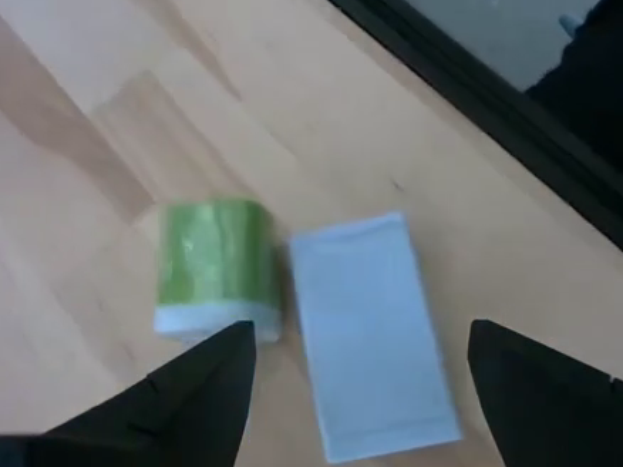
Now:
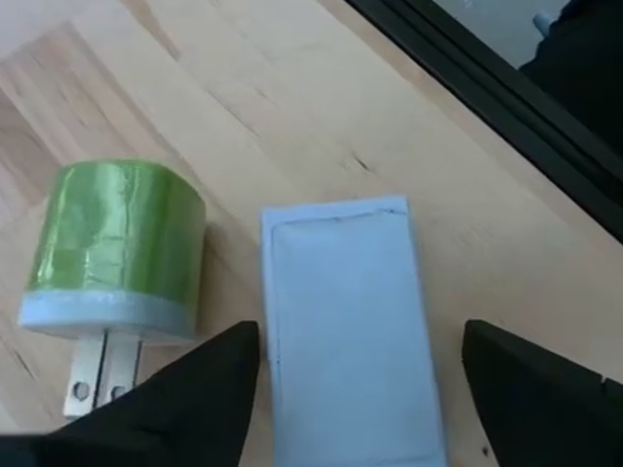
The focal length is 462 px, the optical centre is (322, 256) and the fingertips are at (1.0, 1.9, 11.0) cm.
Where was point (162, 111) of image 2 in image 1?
[229, 146]
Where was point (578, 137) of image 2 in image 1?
[577, 153]
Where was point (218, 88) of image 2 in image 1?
[272, 124]
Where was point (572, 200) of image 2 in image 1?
[571, 206]
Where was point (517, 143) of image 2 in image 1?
[522, 157]
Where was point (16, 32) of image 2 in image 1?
[106, 82]
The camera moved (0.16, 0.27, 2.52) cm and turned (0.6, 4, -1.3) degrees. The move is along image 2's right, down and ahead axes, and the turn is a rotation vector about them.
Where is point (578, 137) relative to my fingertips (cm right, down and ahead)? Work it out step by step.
Same point in image 1: (577, 153)
Lens distortion: small
Corrected for the turn = (577, 153) rotated by (-0.6, -4, 1.3) degrees = (538, 167)
Disparity in x = 538 - 578 = -40 px
Pixels from centre = 538 - 322 = 216 px
Depth = (focal length * move right - pixels from centre * move ahead) / disparity = (462 * 0.16 - 216 * 2.52) / (-40) = (73.92 - 544.32) / (-40) = -470.4 / (-40) = 11.8 cm
Right of the camera = (x - centre x) * depth / focal length = (578 - 322) * 11.8 / 462 = 6.5 cm
Down from the camera = (y - centre y) * depth / focal length = (137 - 256) * 11.8 / 462 = -3.0 cm
From the fingertips = (right, down, depth) - fingertips = (6.5, -3.0, 11.8) - (1.0, 1.9, 11.0) = (5.5, -4.9, 0.8) cm
Is that point where the fingertips would close? no
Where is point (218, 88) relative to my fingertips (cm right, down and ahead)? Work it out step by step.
Same point in image 1: (272, 124)
Lens distortion: small
Corrected for the turn = (272, 124) rotated by (-0.6, -4, 1.3) degrees = (242, 126)
Disparity in y = 126 - 88 = 38 px
Pixels from centre = 126 - 256 = -130 px
Depth = (focal length * move down - pixels from centre * move ahead) / disparity = (462 * 0.27 - (-130) * 2.52) / 38 = (124.74 - (-327.6)) / 38 = 452.34 / 38 = 11.9 cm
Right of the camera = (x - centre x) * depth / focal length = (218 - 322) * 11.9 / 462 = -2.7 cm
Down from the camera = (y - centre y) * depth / focal length = (88 - 256) * 11.9 / 462 = -4.3 cm
From the fingertips = (right, down, depth) - fingertips = (-2.7, -4.3, 11.9) - (1.0, 1.9, 11.0) = (-3.7, -6.2, 0.9) cm
Is that point where the fingertips would close? no
